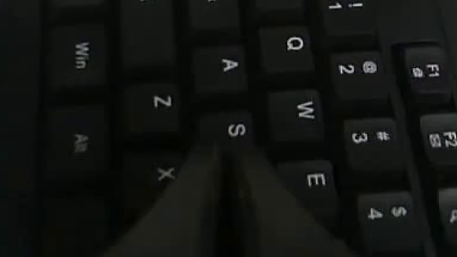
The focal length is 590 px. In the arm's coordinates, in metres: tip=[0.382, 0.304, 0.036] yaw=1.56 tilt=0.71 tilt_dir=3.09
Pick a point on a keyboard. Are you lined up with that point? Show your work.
Keyboard: at (321, 44)
Spot straight below the gripper: (214, 228)
Offset right in the picture ≈ 0.027 m
Offset up in the picture ≈ 0.048 m
Picture right, in the arm's axes = (cos(yaw), sin(yaw)) = (cos(1.56), sin(1.56)) = (0.011, 1.000)
Picture up, in the arm's axes = (-sin(yaw), cos(yaw)) = (-1.000, 0.011)
Move = offset right · picture right + offset up · picture up = 0.027 · (0.011, 1.000) + 0.048 · (-1.000, 0.011) = (-0.048, 0.028) m
New position = tip + move = (0.382, 0.304) + (-0.048, 0.028) = (0.334, 0.332) m
Distance to move = √((-0.048)² + 0.028²) = 0.056 m
Lined up (within 0.02 m)? 0.056 ≥ 0.02, so no
